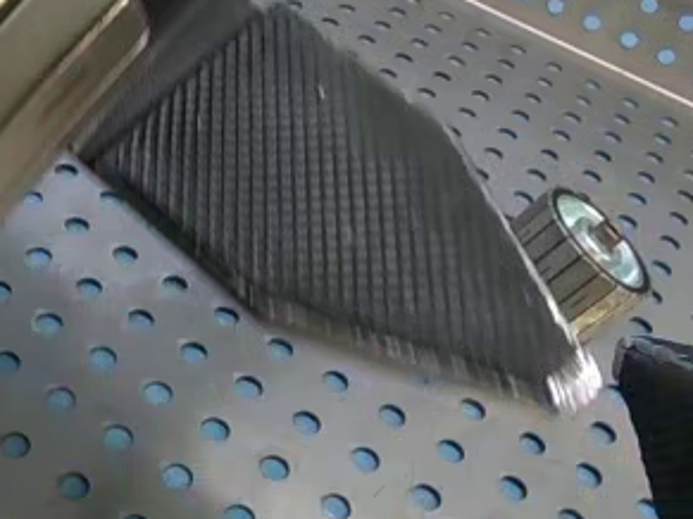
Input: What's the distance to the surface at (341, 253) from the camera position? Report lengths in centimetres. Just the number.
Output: 10.0
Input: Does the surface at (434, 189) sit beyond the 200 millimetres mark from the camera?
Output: no
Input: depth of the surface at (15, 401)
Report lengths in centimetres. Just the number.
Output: 19.2
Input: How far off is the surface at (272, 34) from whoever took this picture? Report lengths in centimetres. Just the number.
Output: 11.2
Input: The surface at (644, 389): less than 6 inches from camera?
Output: yes
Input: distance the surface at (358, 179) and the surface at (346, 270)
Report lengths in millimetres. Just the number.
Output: 11
